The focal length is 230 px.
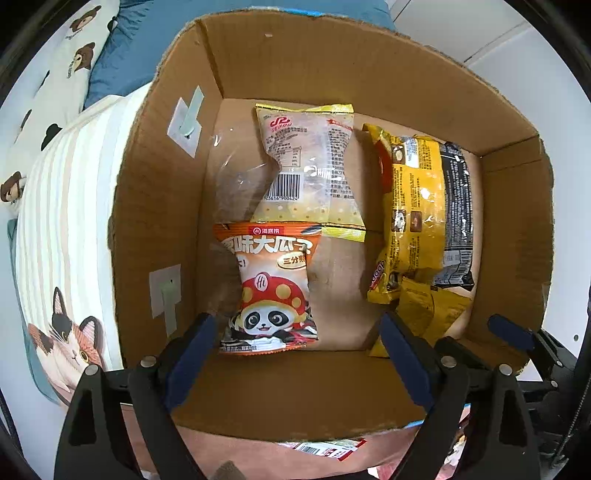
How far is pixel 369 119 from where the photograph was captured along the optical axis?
7.50 inches

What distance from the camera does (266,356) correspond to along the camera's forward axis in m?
0.181

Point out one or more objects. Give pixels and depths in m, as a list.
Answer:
- brown cardboard box (296, 391): 0.137 m

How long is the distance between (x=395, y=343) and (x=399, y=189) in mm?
120

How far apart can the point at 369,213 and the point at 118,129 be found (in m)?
0.252

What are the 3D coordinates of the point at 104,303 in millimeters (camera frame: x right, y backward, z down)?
(-187, -160, 53)

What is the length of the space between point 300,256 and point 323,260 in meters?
0.035

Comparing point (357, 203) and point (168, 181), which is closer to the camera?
point (168, 181)

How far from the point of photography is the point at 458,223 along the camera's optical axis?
170 mm

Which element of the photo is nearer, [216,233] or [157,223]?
[157,223]

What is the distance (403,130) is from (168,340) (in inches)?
11.17

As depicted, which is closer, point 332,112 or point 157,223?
point 157,223

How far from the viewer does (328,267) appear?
19.6 centimetres

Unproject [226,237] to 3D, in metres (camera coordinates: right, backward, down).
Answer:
(-0.050, -0.160, -0.009)

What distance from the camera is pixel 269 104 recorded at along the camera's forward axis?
0.179 metres

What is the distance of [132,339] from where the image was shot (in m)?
0.092

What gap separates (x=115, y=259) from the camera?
83 mm

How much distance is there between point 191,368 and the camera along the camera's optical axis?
80mm
